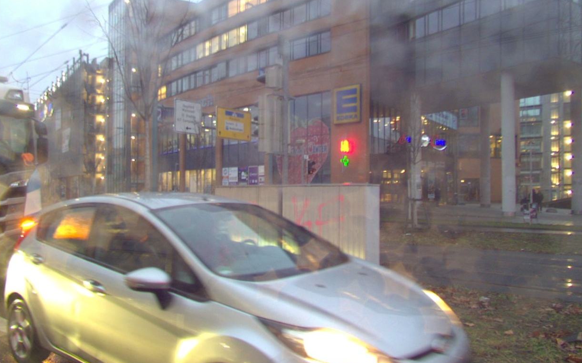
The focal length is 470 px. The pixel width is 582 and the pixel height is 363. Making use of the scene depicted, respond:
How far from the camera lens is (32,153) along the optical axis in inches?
275

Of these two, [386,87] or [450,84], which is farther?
[386,87]

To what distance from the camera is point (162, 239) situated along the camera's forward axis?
15.0 ft

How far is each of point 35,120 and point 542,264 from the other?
11.3m

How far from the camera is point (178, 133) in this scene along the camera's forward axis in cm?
2937

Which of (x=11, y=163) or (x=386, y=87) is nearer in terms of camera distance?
(x=11, y=163)

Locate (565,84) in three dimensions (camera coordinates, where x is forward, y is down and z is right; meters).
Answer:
(39.50, -7.29, 20.82)

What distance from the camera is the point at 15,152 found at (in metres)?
6.78

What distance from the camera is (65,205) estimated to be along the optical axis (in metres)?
3.61

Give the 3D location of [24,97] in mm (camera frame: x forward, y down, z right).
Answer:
(6850, -1262, -4105)

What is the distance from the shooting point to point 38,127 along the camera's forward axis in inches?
283

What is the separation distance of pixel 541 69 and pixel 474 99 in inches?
391

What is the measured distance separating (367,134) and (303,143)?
31386mm

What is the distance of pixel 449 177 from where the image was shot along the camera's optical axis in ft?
153

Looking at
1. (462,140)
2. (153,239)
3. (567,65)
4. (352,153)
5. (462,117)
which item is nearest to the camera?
(153,239)

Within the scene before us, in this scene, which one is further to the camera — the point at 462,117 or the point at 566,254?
the point at 462,117

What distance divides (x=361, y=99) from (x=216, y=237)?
37.1 m

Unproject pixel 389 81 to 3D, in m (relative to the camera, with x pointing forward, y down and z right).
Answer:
(42.00, -8.34, 8.26)

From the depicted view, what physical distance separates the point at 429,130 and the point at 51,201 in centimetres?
1744

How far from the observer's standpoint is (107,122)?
242 feet

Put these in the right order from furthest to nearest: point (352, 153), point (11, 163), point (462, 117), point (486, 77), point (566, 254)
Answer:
1. point (462, 117)
2. point (352, 153)
3. point (486, 77)
4. point (566, 254)
5. point (11, 163)

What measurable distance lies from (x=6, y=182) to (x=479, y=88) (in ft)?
129

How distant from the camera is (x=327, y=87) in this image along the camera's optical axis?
4194cm
